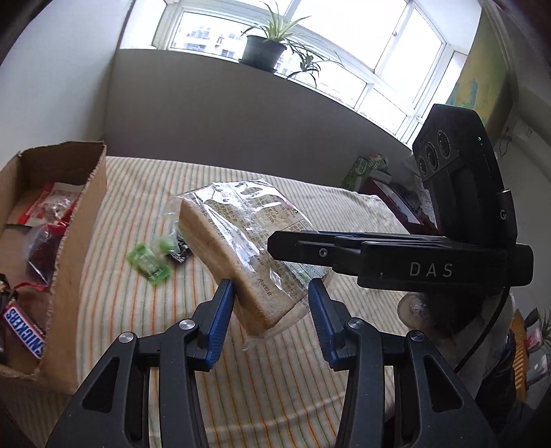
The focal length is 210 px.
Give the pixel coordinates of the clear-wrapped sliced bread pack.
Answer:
(241, 248)

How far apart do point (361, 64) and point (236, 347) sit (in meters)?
1.91

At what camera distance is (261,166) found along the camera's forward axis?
83.8 cm

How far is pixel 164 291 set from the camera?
165 mm

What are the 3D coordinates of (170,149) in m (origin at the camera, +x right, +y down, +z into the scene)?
(-0.362, -0.287, 0.661)

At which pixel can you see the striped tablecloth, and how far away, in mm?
[145, 331], 130 mm

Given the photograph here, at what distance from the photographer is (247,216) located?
14.9cm

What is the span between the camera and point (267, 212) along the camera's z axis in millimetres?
159

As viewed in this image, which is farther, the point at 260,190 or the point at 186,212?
the point at 260,190

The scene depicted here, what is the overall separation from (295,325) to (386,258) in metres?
0.14

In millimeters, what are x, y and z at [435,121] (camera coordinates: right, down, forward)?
(99, -65, 87)

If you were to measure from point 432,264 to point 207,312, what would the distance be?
0.316 ft

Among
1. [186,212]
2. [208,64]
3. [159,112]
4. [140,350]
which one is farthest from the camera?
[159,112]

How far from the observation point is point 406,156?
3.355 ft

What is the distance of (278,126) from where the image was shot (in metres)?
0.73

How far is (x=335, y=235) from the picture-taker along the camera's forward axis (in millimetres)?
113

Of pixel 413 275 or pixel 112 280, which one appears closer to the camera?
pixel 413 275

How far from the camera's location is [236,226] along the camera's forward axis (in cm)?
13.9

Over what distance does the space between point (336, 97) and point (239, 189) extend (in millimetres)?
1716

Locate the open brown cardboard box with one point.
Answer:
[79,221]
